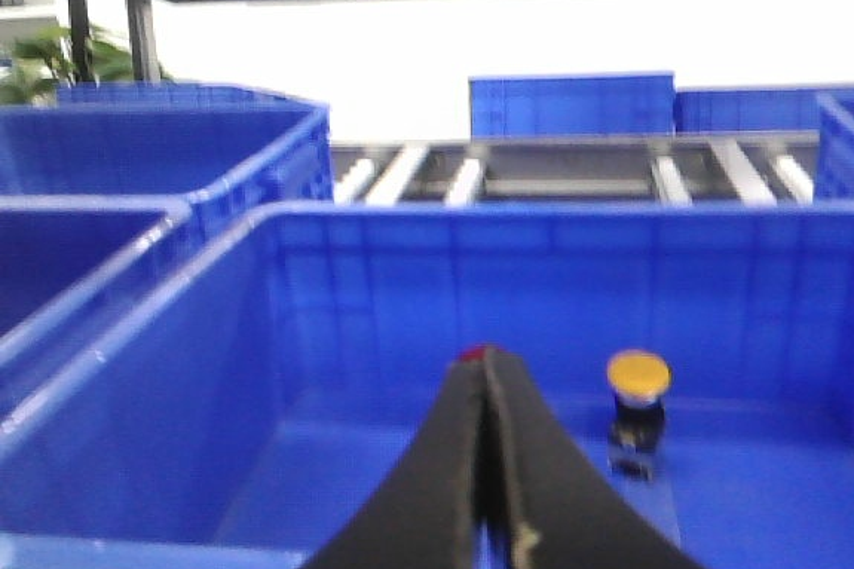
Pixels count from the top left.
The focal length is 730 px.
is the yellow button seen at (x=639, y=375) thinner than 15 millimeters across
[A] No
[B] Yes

[A]

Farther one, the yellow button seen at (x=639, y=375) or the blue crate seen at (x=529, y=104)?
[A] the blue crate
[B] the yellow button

[A]

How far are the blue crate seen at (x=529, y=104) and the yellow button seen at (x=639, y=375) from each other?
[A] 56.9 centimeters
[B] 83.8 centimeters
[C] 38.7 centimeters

[B]

